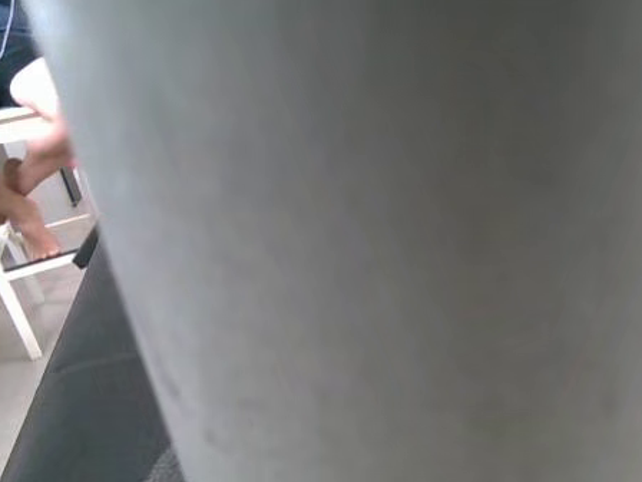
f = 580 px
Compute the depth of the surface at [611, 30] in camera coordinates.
About 0.040 m from the camera.

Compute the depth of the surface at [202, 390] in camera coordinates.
About 0.057 m from the camera.

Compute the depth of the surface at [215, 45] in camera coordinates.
About 0.045 m from the camera.

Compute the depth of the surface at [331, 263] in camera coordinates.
About 0.047 m from the camera.

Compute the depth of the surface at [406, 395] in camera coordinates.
About 0.049 m from the camera.

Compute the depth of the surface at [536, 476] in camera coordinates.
About 0.051 m from the camera.

